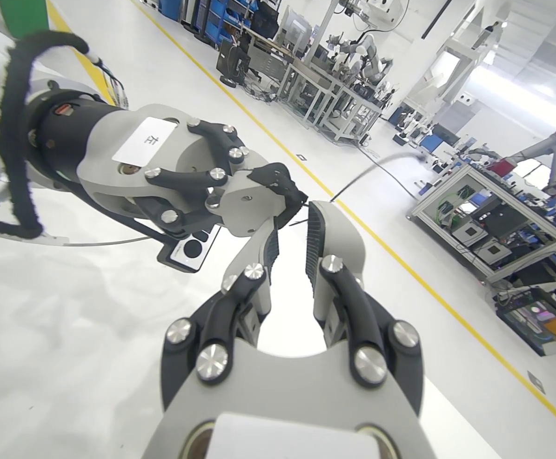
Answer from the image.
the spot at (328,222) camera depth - 100 mm
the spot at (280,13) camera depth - 3967 mm
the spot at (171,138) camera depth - 131 mm
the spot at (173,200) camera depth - 125 mm
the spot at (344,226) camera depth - 99 mm
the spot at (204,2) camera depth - 3771 mm
